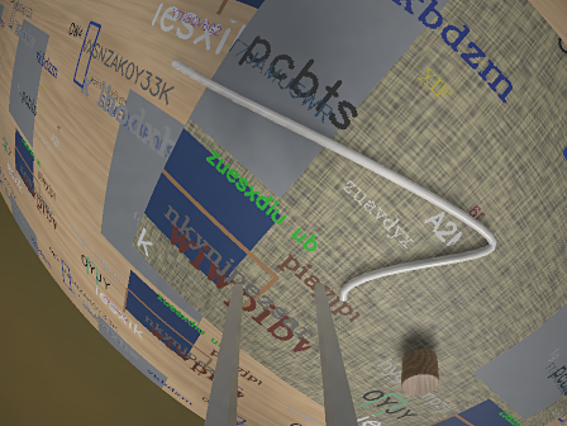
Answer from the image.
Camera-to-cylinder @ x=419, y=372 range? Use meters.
Roughly 0.131 m
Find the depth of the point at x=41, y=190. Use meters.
Roughly 0.251 m
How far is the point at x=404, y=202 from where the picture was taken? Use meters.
Roughly 0.124 m
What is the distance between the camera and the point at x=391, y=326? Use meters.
Roughly 0.150 m
